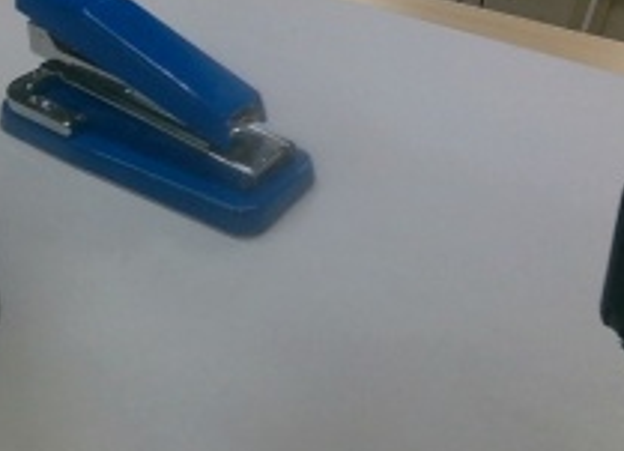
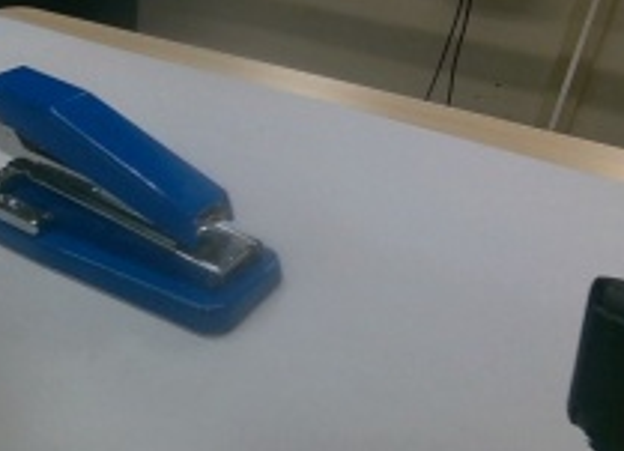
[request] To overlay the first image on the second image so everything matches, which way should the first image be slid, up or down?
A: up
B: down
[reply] B
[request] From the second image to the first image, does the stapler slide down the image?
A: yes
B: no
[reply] B
